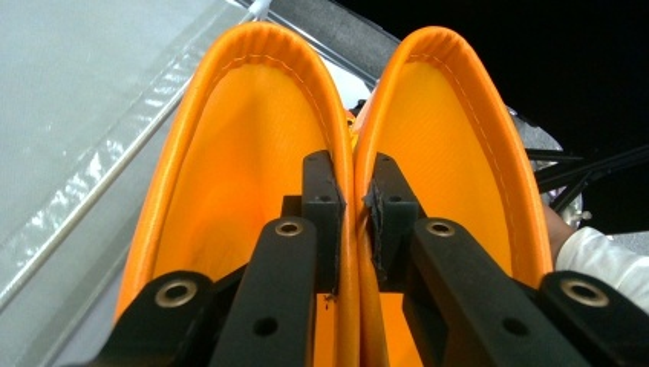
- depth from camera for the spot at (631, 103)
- 1.206 m
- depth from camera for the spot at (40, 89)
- 0.418 m
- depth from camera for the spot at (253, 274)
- 0.062 m
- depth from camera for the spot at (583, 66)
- 1.163 m
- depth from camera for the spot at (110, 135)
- 0.430 m
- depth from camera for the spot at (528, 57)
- 1.211 m
